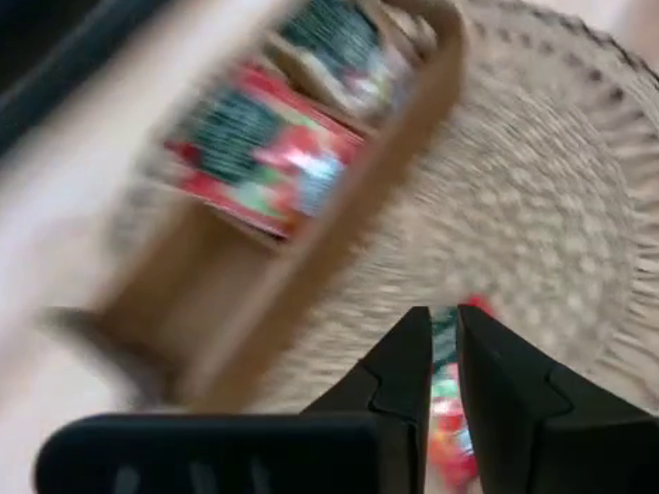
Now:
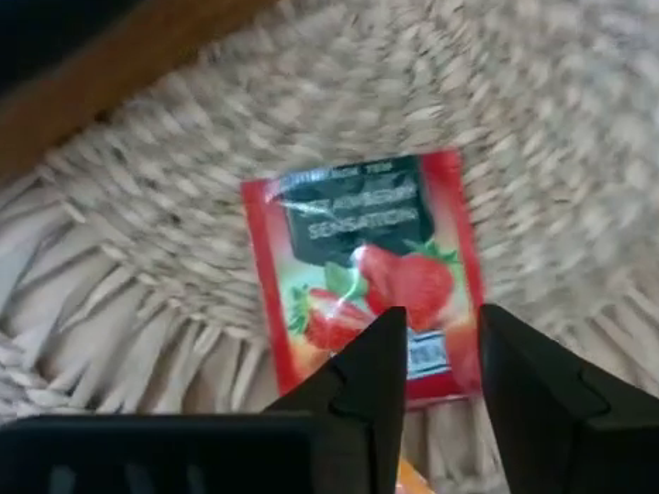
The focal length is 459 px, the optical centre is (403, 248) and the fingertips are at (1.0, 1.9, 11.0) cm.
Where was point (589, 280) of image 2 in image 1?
[586, 337]
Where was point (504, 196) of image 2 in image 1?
[517, 307]
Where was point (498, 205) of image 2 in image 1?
[515, 313]
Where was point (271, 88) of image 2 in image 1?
[367, 296]
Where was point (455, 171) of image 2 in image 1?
[484, 305]
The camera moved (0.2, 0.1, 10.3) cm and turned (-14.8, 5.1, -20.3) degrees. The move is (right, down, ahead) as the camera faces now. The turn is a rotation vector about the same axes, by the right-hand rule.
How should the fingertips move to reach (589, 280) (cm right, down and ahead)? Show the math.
In image 1: (586, 337)
Lens distortion: small
Without the rotation = (586, 337) rotated by (14.8, -5.1, 20.3) degrees = (517, 266)
Shift in x = 517 - 589 = -72 px
Pixels from centre = 517 - 403 = 114 px
Depth = (focal length * move right - pixels from centre * move ahead) / shift = (459 * 0.2 - 114 * 10.3) / (-72) = (91.8 - 1174.2) / (-72) = -1082.4 / (-72) = 15.0 cm
Right of the camera = (x - centre x) * depth / focal length = (589 - 403) * 15.0 / 459 = 6.1 cm
Down from the camera = (y - centre y) * depth / focal length = (280 - 248) * 15.0 / 459 = 1.0 cm
Offset = (right, down, depth) - fingertips = (6.1, 1.0, 15.0) - (1.0, 1.9, 11.0) = (5.1, -0.9, 4.0) cm
If I closed now, would that point be between the fingertips? no
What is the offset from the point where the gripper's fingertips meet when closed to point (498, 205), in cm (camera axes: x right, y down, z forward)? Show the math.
In image 1: (515, 313)
Lens distortion: small
Without the rotation = (515, 313) rotated by (14.8, -5.1, 20.3) degrees = (464, 223)
Shift in x = 464 - 498 = -34 px
Pixels from centre = 464 - 403 = 61 px
Depth = (focal length * move right - pixels from centre * move ahead) / shift = (459 * 0.2 - 61 * 10.3) / (-34) = (91.8 - 628.3) / (-34) = -536.5 / (-34) = 15.8 cm
Right of the camera = (x - centre x) * depth / focal length = (498 - 403) * 15.8 / 459 = 3.3 cm
Down from the camera = (y - centre y) * depth / focal length = (205 - 248) * 15.8 / 459 = -1.5 cm
Offset = (right, down, depth) - fingertips = (3.3, -1.5, 15.8) - (1.0, 1.9, 11.0) = (2.3, -3.4, 4.8) cm
If I closed now, would that point be between the fingertips? no
